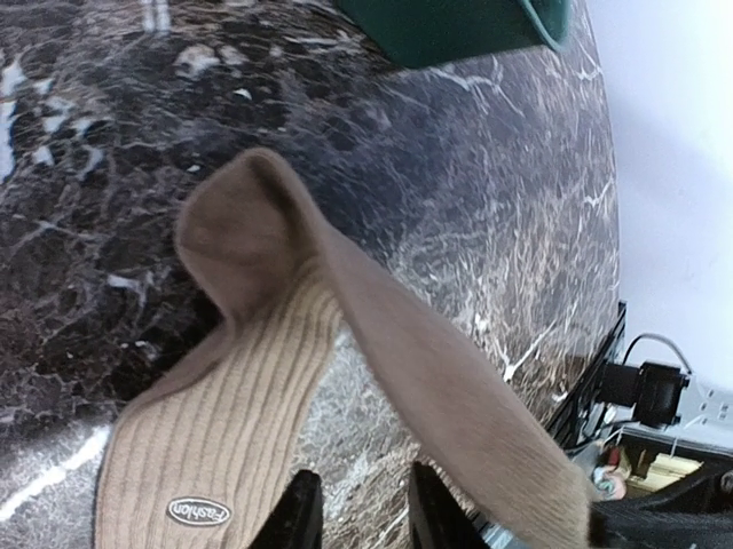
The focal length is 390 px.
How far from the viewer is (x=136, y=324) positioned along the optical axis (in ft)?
0.383

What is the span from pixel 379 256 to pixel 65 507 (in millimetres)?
173

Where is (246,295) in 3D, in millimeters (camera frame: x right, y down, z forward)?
(-39, 7, 138)

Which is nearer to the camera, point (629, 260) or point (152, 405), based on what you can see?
point (152, 405)

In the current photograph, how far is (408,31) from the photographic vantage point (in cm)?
15.1

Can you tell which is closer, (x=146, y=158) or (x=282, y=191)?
(x=146, y=158)

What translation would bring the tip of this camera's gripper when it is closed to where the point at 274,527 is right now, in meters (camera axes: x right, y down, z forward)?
(-0.018, -0.006, -0.029)

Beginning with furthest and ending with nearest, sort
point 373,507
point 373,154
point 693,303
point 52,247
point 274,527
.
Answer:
point 693,303
point 373,507
point 373,154
point 52,247
point 274,527

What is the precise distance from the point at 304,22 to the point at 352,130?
0.181 ft

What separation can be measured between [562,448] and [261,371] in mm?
467

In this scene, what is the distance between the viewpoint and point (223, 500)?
14.0cm

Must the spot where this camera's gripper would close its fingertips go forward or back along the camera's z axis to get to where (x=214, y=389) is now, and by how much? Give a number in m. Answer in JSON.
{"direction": "forward", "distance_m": 0.044}

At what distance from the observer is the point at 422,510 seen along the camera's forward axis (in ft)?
0.230

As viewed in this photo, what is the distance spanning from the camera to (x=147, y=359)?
12.0 centimetres

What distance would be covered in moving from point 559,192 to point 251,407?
33.1 centimetres

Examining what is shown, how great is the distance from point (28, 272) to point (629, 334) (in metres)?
0.826

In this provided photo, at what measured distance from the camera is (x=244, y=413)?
0.145 meters

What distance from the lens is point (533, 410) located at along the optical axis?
339 millimetres

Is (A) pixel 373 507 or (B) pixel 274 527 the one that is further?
(A) pixel 373 507

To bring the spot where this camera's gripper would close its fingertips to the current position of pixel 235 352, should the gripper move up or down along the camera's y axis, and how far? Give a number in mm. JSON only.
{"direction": "up", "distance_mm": 25}

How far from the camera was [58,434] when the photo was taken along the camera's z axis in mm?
98

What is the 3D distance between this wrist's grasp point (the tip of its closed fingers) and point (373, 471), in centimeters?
11.9

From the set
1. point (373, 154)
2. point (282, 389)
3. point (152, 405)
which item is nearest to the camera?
point (152, 405)

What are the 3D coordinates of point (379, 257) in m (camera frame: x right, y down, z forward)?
(0.011, -0.008, 0.186)

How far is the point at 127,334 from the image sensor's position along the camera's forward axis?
4.52 inches

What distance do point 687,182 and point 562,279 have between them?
1.292 feet

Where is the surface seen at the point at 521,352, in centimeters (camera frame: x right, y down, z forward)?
(13.7, 6.4, 30.3)
